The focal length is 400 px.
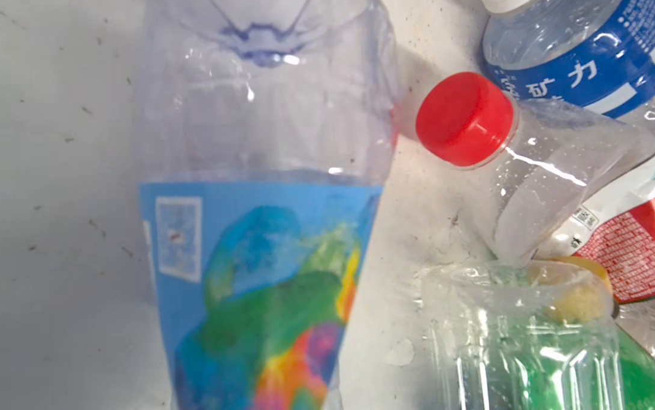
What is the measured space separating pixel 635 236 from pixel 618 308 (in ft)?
0.109

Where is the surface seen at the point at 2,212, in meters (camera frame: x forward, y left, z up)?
(0.095, 0.088, -0.002)

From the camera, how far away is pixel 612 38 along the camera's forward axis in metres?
0.185

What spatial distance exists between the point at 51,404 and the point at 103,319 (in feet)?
0.082

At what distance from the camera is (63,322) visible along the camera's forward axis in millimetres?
105

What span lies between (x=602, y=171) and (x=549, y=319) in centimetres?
7.2

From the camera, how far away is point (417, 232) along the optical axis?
19.7 cm

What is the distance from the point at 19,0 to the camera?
0.096m

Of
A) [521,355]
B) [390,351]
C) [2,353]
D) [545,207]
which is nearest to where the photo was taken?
[2,353]

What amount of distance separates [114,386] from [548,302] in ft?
0.496

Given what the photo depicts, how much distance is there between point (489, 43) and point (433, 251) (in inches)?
3.92

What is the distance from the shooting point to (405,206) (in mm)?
193

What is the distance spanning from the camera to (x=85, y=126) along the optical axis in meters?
0.107

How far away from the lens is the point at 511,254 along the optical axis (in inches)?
8.49

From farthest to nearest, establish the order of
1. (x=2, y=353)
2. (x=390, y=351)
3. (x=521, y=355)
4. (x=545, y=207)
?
(x=545, y=207) > (x=390, y=351) > (x=521, y=355) > (x=2, y=353)

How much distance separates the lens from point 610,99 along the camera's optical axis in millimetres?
205

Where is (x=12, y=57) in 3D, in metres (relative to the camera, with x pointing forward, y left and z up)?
(0.095, 0.086, 0.038)

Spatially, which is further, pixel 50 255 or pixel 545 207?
pixel 545 207

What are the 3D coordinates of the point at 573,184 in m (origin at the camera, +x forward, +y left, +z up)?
(0.202, -0.105, 0.009)

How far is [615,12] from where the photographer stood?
18.2 cm

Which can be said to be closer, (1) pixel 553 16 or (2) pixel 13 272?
(2) pixel 13 272

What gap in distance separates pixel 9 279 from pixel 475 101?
6.26 inches
